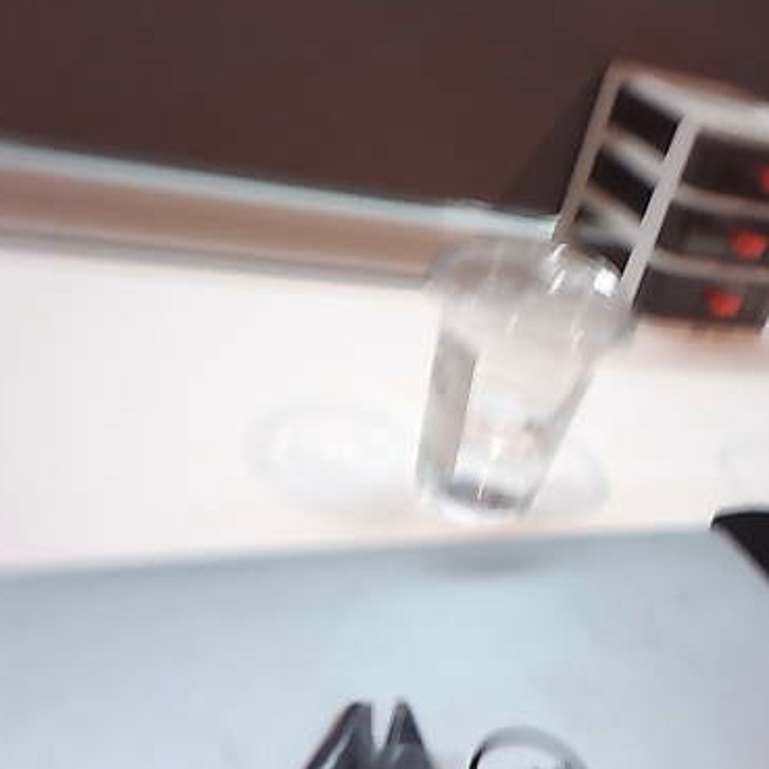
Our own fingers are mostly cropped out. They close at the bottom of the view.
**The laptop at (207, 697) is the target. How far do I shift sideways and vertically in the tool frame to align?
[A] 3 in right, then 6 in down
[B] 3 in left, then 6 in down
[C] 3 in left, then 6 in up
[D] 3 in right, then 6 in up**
[B] 3 in left, then 6 in down

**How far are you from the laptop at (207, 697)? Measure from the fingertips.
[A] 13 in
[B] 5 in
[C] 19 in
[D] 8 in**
[D] 8 in

